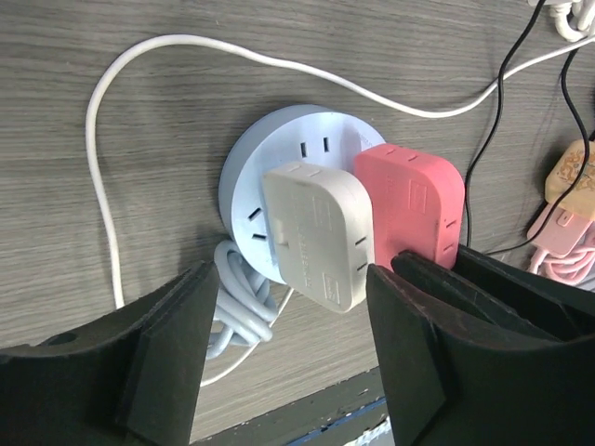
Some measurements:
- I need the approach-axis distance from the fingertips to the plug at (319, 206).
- 2.0 cm.
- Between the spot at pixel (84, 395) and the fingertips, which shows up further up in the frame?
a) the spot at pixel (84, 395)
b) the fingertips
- b) the fingertips
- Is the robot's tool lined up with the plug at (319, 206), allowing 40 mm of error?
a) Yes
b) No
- a) Yes
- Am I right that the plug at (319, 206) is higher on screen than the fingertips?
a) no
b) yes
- b) yes
